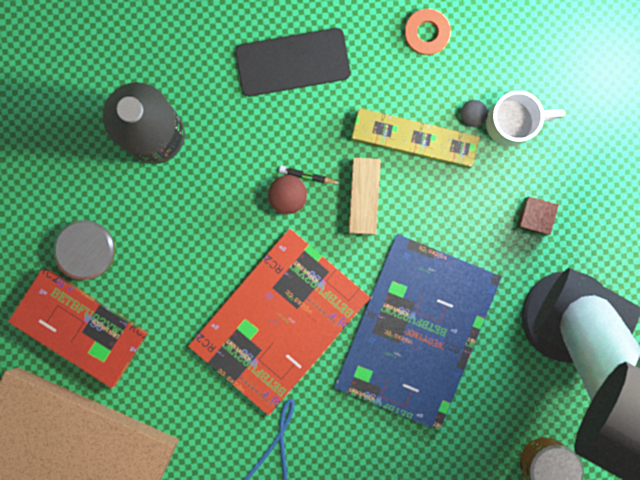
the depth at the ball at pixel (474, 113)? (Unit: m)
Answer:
2.08 metres
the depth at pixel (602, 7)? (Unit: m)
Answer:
2.12 metres
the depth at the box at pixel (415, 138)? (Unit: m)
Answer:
2.07 metres
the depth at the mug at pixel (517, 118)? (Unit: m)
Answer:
2.11 metres
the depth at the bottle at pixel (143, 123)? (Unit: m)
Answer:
1.83 metres
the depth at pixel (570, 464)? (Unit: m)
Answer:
1.99 metres
